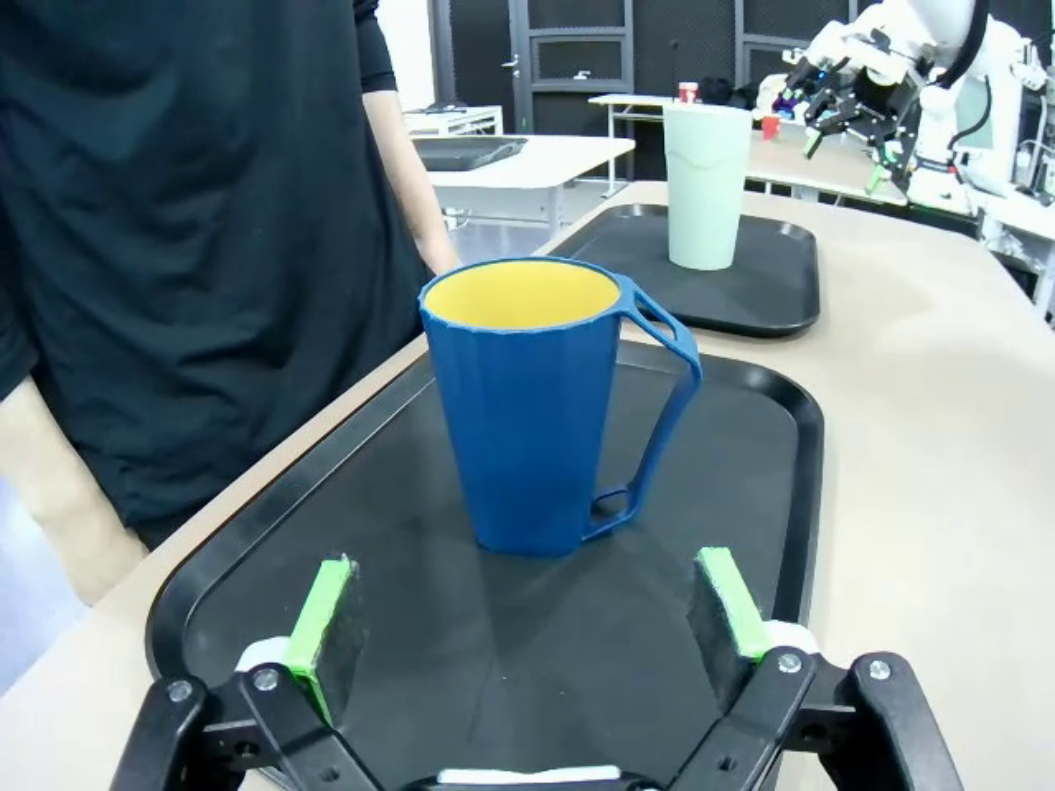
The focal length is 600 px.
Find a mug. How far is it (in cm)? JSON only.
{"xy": [536, 414], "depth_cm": 21.5}
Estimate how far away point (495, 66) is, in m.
4.685
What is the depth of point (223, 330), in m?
0.381
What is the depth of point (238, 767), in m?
0.084
